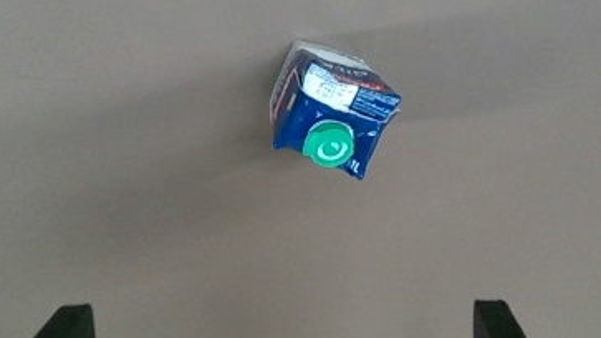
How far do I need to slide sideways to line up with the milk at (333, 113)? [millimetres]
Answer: Right: 18 mm.
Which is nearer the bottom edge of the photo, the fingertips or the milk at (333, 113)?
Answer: The fingertips.
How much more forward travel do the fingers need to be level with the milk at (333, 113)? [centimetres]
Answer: Roughly 27.3 cm.
